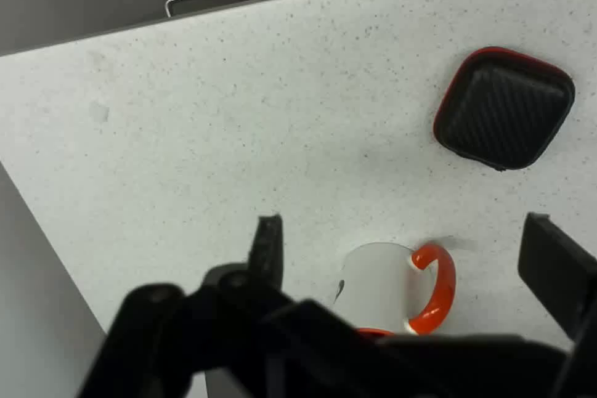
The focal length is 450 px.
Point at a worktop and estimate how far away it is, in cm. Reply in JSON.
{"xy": [193, 158], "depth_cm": 39.8}
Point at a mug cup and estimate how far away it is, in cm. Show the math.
Position in the image: (379, 281)
Endpoints: (339, 289), (455, 287)
Size in pixels = √((455 - 339)² + (289 - 287)²) = 116 px
Real size ≈ 9.4 cm
Distance = focal length × real size / size in pixels = 450 × 9.4 / 116 = 36.5 cm
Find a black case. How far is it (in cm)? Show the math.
Position in the image: (505, 112)
Endpoints: (449, 86), (557, 132)
Size in pixels = √((557 - 449)² + (132 - 86)²) = 117 px
Real size ≈ 7.2 cm
Distance = focal length × real size / size in pixels = 450 × 7.2 / 117 = 27.7 cm
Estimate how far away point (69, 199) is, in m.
0.462
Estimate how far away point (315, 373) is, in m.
0.083
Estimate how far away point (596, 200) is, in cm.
33.2
